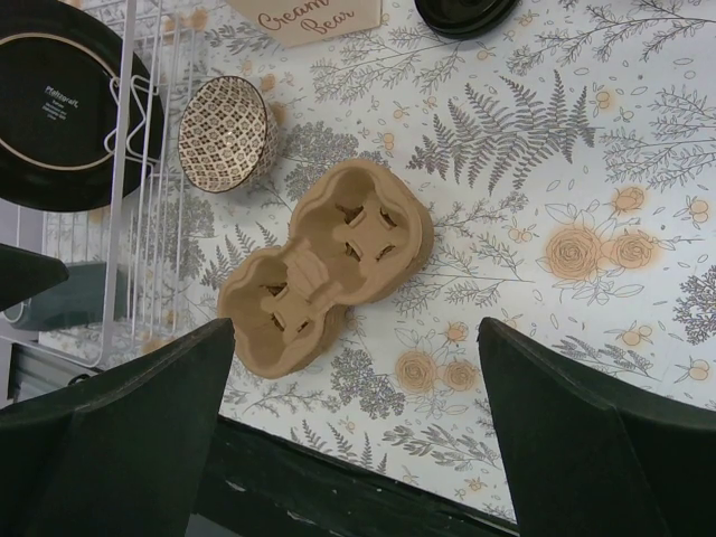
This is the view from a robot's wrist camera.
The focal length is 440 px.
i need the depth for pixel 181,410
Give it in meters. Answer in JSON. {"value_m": 0.108}
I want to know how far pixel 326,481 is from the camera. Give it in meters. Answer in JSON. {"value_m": 0.457}
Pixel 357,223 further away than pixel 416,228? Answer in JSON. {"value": true}
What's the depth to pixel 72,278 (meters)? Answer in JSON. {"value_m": 0.511}
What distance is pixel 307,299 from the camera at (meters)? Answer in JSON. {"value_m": 0.374}
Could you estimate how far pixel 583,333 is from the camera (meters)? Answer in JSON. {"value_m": 0.350}
